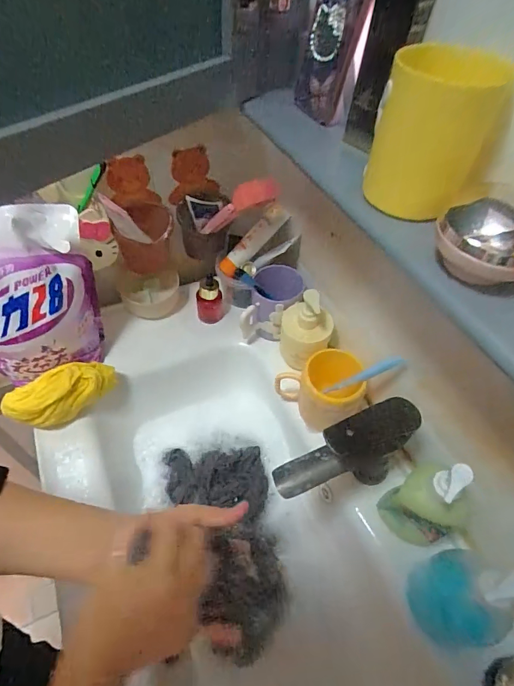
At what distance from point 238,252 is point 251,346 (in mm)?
169

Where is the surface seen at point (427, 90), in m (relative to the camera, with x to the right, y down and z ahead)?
(0.117, -0.173, 0.268)

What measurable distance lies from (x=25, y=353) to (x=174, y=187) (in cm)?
36.5

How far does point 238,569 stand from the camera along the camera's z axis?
476 millimetres

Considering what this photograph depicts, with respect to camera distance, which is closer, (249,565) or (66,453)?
(249,565)

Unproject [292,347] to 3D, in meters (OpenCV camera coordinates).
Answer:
(0.056, 0.006, 0.611)

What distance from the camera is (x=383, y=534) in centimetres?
52.2

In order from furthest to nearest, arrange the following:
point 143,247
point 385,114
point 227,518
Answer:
1. point 143,247
2. point 227,518
3. point 385,114

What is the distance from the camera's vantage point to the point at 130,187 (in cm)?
64.4

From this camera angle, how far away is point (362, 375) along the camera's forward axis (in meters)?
0.525

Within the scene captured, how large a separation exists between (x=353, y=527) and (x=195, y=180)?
59.8 centimetres

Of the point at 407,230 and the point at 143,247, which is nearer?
the point at 407,230

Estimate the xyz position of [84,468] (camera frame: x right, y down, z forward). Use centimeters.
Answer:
(-26.2, 19.1, 59.4)

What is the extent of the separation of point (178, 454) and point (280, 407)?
7.53 inches

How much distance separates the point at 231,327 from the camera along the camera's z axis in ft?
2.376

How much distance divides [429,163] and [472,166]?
38mm

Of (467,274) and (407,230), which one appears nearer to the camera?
(467,274)

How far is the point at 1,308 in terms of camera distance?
0.507m

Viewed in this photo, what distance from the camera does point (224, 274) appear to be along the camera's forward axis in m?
0.708

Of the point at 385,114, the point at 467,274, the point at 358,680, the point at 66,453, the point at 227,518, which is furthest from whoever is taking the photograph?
the point at 66,453

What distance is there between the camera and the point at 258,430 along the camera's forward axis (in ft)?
2.239

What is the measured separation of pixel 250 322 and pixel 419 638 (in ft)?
1.548

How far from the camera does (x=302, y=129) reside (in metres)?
0.453
